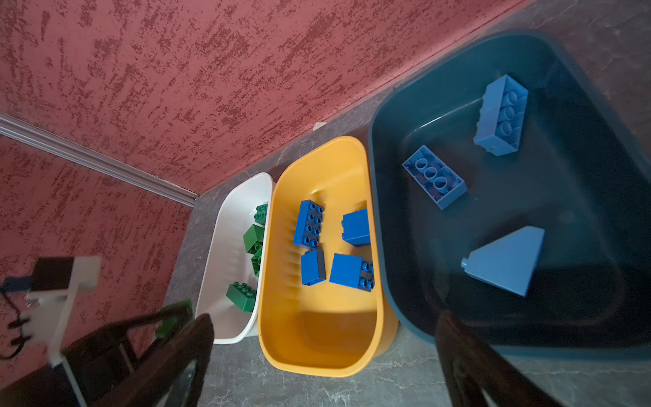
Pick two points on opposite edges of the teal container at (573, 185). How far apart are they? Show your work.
True span ≈ 23.9 cm
Edge pixels: (509, 32), (509, 352)
Span in the image = 352 − 32 = 320 px
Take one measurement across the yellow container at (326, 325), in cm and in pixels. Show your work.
True span ≈ 25.1 cm
Edge pixels: (296, 161), (337, 376)
Span in the image = √((337 − 296)² + (376 − 161)²) = 219 px
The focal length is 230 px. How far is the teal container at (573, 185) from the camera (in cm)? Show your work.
Distance from the camera = focal length × true span / span in the image = 230 × 23.9 / 320 = 17.2 cm
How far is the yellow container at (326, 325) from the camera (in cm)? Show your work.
Distance from the camera = focal length × true span / span in the image = 230 × 25.1 / 219 = 26.4 cm
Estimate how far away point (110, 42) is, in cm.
36.1
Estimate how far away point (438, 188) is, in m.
0.232
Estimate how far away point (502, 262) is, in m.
0.173
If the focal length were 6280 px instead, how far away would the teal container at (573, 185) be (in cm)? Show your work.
Distance from the camera = focal length × true span / span in the image = 6280 × 23.9 / 320 = 469.0 cm
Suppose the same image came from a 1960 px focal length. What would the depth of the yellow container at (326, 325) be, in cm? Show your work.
Distance from the camera = focal length × true span / span in the image = 1960 × 25.1 / 219 = 224.6 cm
